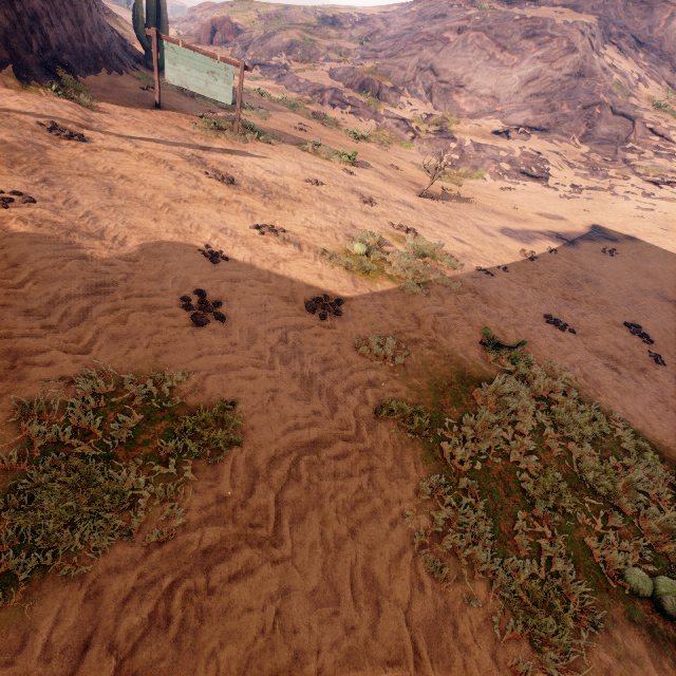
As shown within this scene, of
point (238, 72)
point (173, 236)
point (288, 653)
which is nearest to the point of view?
point (288, 653)

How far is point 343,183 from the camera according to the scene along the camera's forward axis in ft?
39.6

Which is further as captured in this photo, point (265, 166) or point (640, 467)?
point (265, 166)

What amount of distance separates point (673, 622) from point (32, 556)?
18.6ft

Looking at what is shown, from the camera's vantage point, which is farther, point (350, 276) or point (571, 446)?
point (350, 276)

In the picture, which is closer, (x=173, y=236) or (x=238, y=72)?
(x=173, y=236)

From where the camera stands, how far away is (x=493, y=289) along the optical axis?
333 inches

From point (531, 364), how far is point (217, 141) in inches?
461

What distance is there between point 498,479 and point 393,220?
27.4ft

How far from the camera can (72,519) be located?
2482 mm

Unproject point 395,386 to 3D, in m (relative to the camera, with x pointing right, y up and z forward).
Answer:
(0.80, -0.67, 4.70)

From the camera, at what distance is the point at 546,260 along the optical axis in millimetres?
11500

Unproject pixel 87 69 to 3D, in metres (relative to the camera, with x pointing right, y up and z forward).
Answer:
(-9.32, 9.99, 12.56)

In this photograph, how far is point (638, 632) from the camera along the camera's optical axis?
10.4ft

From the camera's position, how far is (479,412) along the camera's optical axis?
4699 mm

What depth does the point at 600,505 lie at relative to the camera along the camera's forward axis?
4203 mm

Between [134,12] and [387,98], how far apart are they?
16.9m

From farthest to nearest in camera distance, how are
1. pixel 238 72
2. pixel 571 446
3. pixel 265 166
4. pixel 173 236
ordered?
pixel 238 72
pixel 265 166
pixel 173 236
pixel 571 446

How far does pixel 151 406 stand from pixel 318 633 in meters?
2.42

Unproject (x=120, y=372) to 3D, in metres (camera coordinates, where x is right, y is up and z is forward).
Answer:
(-2.29, -0.36, 3.57)

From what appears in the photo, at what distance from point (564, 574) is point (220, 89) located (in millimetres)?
15402

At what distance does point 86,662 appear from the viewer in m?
2.00

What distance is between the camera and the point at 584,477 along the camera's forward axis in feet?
14.6
